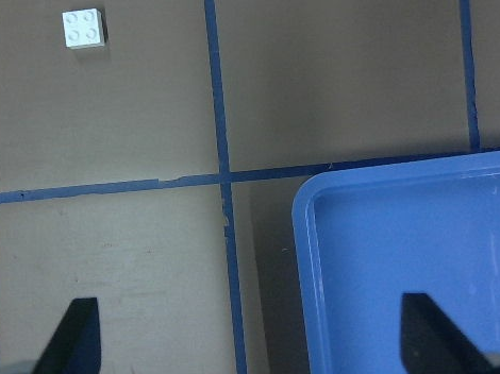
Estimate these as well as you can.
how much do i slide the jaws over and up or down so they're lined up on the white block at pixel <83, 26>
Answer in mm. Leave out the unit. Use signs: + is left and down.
[129, -119]
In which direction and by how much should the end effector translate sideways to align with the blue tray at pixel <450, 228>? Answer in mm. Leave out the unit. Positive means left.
-217
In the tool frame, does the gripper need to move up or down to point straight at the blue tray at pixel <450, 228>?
down
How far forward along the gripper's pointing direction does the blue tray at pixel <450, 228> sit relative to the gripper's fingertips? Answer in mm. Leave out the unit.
306
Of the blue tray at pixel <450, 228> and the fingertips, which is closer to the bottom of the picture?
the fingertips
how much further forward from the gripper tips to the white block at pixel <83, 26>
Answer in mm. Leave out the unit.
307
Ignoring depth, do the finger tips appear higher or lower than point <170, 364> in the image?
higher
